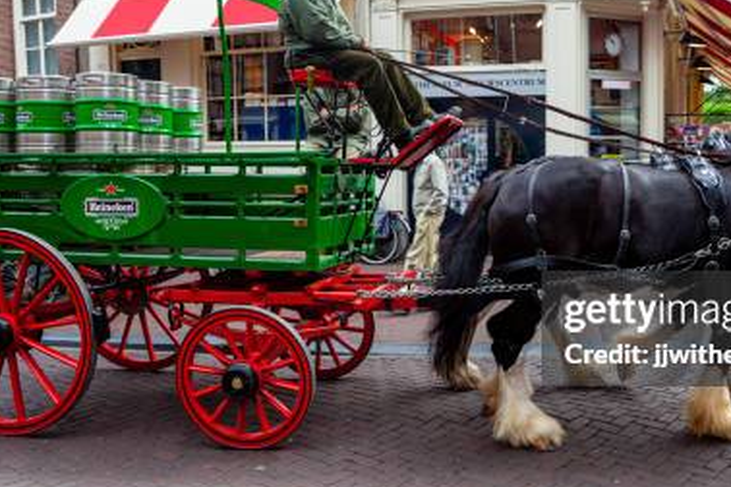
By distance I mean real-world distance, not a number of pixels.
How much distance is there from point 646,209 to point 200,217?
2.51 m

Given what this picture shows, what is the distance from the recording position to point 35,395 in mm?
5585

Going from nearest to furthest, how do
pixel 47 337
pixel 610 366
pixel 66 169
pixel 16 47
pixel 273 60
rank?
pixel 66 169 < pixel 610 366 < pixel 47 337 < pixel 273 60 < pixel 16 47

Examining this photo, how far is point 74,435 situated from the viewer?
481 cm

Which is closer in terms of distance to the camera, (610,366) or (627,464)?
(627,464)

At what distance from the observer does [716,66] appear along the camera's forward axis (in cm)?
1613

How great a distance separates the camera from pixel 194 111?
17.9ft

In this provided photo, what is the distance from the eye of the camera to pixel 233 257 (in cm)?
447

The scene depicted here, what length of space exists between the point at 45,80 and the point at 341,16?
188 cm

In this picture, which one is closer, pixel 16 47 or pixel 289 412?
pixel 289 412

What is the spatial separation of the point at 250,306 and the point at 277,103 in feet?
31.2

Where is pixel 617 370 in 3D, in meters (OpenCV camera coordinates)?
(1.78, 0.89, 5.31)

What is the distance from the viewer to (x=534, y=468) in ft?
13.2

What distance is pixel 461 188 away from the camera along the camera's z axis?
1245cm

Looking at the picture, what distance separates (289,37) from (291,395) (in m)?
2.28

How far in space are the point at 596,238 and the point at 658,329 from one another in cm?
74

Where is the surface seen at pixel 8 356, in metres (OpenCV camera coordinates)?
(-2.09, 0.66, 4.78)

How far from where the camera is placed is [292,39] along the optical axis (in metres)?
4.49

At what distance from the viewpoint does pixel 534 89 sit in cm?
1187

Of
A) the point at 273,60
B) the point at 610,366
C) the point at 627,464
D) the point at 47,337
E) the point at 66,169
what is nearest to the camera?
the point at 627,464

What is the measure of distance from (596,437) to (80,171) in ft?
11.3

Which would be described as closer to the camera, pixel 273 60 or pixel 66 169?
pixel 66 169

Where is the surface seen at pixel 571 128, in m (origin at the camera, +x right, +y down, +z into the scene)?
(3.09, -1.72, 11.18)
